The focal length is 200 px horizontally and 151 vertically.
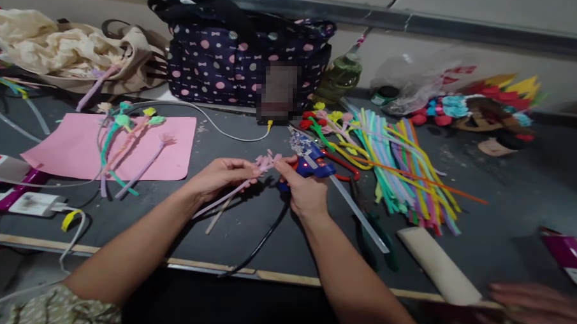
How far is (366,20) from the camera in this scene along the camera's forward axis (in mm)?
395

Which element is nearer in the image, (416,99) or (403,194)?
(403,194)

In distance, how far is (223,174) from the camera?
1.026ft

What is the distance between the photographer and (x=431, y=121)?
0.666m

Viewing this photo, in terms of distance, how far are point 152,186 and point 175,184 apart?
0.040 metres

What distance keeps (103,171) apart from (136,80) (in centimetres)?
29.2

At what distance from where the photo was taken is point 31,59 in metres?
0.269

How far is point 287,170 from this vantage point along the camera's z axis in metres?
0.327

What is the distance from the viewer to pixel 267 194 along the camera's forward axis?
40.0 centimetres

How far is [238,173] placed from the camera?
0.322 m

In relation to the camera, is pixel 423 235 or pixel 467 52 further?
pixel 467 52

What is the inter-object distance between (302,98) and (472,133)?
1.787 feet

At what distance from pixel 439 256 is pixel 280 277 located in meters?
0.256

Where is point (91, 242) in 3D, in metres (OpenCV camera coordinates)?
(-0.305, 0.168, 0.285)

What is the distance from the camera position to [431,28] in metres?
0.464

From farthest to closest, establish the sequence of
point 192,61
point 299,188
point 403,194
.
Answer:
point 403,194, point 192,61, point 299,188

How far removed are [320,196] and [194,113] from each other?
0.378 meters

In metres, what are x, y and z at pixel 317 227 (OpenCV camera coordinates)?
(0.035, 0.121, 0.324)

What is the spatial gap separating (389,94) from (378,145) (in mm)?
252

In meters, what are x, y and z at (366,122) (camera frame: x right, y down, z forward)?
(0.192, -0.137, 0.552)

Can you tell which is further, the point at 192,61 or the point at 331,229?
the point at 192,61

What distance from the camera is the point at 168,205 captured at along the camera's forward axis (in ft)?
0.897

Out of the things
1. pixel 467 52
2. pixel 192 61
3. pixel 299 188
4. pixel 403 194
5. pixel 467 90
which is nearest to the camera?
pixel 299 188
